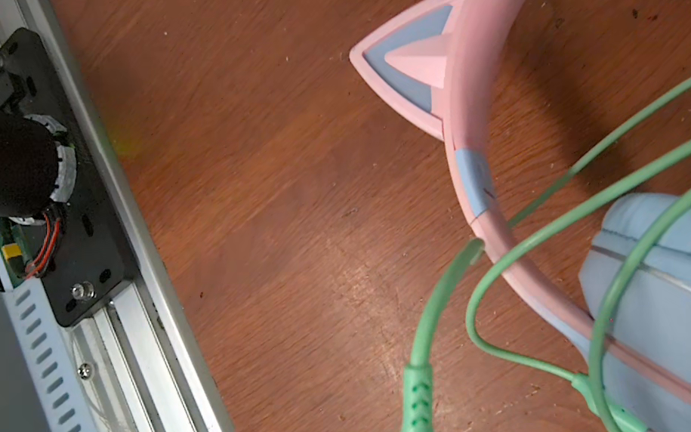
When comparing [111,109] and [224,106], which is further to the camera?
[111,109]

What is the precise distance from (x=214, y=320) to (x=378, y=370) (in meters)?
0.11

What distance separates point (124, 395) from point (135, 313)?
51 millimetres

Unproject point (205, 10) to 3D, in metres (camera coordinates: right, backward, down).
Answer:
(-0.086, -0.346, -0.122)

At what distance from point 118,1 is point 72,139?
94mm

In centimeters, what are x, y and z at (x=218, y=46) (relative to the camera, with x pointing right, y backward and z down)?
(-7.7, -33.9, -9.9)

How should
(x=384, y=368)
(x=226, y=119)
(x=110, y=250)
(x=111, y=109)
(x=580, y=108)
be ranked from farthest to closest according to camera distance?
(x=111, y=109) > (x=110, y=250) > (x=226, y=119) > (x=384, y=368) > (x=580, y=108)

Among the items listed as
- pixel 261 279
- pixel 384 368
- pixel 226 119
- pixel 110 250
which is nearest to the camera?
pixel 384 368

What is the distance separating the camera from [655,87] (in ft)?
0.72

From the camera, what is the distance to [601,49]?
23.2 cm

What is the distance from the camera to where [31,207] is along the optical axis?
1.189 ft

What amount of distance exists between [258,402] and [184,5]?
24.1cm

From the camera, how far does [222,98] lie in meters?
0.34

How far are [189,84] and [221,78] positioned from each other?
0.081 feet

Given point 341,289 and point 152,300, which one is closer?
point 341,289

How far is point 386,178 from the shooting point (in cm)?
27.9

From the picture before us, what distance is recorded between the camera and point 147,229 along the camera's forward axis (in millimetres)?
357

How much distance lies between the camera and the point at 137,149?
1.199 feet

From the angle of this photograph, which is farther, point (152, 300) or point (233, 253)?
point (152, 300)

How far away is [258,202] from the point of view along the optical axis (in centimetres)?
31.7

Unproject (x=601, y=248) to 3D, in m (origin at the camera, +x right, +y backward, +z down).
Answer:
(0.074, -0.139, 0.009)

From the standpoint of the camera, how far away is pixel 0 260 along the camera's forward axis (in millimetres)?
417

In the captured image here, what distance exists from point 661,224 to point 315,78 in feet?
0.73
